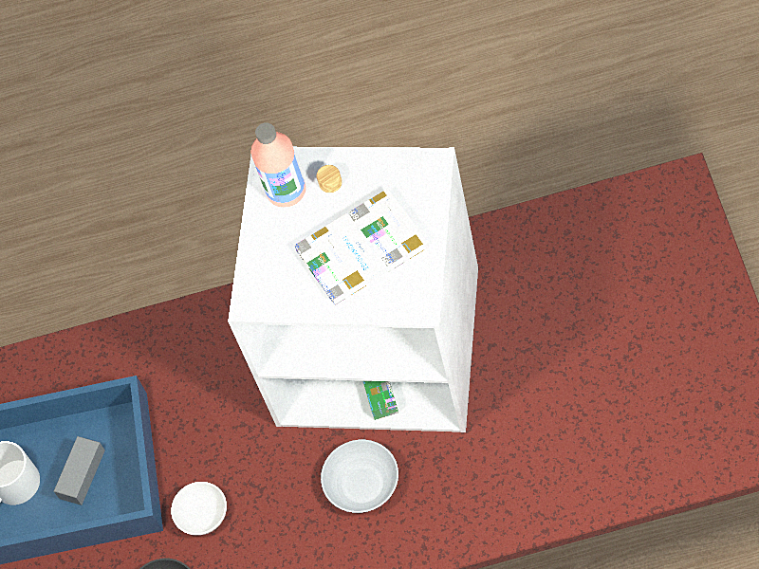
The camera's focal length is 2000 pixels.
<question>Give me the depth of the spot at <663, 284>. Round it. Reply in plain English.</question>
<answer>The distance from the camera to the spot at <663, 284> is 3.4 meters.</answer>
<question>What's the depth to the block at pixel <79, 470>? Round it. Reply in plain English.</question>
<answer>From where the picture was taken, the block at pixel <79, 470> is about 3.4 meters away.</answer>
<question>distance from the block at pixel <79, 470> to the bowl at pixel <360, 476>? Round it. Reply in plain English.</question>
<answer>Taking depth into account, the block at pixel <79, 470> and the bowl at pixel <360, 476> are 0.5 meters apart.</answer>
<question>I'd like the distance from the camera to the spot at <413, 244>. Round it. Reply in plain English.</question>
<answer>In this image, the depth of the spot at <413, 244> is roughly 3.1 meters.</answer>
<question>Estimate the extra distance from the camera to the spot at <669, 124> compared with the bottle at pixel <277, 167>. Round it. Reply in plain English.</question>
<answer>Along the optical axis, the spot at <669, 124> is offset behind the bottle at pixel <277, 167> by 1.6 meters.</answer>
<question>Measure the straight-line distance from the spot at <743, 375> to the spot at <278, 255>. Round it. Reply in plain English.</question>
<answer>The distance of the spot at <743, 375> from the spot at <278, 255> is about 0.8 meters.</answer>
